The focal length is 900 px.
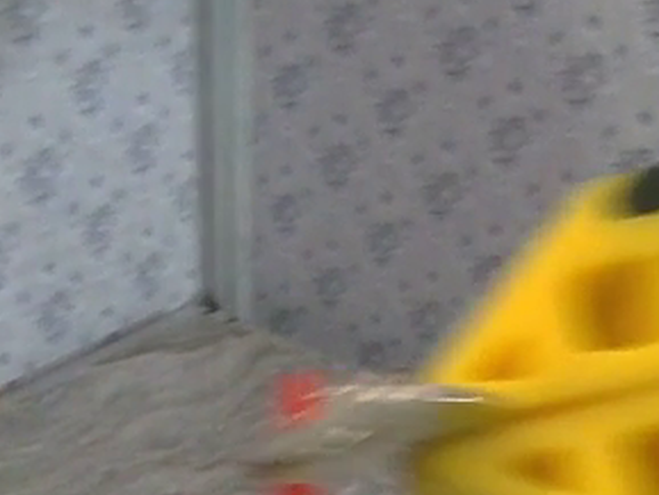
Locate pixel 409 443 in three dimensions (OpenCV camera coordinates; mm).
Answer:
(8, 21, 93)

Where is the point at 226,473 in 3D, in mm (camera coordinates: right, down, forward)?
(-78, 174, 698)

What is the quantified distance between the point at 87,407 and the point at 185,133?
0.30 meters

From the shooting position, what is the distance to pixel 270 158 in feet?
3.09

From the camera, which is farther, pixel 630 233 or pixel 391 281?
pixel 391 281

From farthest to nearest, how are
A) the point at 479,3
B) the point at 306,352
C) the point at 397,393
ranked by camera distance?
the point at 306,352, the point at 479,3, the point at 397,393

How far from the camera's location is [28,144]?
787mm

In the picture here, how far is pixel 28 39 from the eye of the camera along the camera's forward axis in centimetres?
76.4

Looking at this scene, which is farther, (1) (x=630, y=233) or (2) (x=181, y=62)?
(2) (x=181, y=62)

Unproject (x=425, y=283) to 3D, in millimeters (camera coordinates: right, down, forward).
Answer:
(94, 36, 878)

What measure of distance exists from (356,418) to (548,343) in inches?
0.88

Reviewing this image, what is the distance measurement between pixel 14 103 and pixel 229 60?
0.22 meters

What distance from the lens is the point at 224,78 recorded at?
0.92 m

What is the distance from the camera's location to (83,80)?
0.82m

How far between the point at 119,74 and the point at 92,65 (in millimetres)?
30

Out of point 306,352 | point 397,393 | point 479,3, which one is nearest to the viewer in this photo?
point 397,393

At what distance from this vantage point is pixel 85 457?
0.71m

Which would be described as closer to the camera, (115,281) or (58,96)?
(58,96)

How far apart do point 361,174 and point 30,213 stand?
0.958ft

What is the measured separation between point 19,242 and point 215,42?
0.869ft

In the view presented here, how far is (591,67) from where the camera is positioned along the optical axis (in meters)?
0.72

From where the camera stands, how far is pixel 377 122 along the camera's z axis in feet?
2.81

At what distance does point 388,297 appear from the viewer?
909 millimetres
